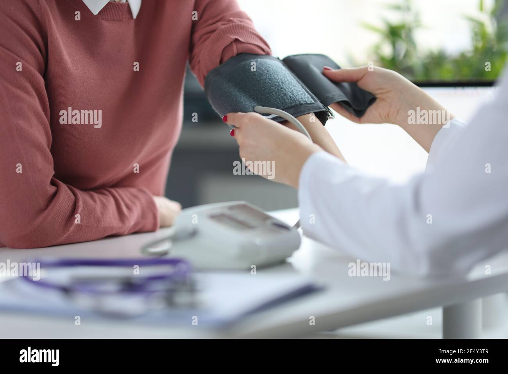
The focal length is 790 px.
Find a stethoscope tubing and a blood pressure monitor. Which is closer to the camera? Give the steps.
Stethoscope tubing: pixel (133, 288), depth ≈ 78.6 cm
Blood pressure monitor: pixel (227, 238), depth ≈ 86.9 cm
Depths: 78.6 < 86.9
Closer: stethoscope tubing
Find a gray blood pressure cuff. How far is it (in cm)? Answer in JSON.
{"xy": [281, 86], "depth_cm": 106.3}
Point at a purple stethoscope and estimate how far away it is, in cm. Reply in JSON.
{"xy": [123, 287], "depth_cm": 78.8}
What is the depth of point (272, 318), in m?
0.767
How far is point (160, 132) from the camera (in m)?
1.235
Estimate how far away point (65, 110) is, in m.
1.103
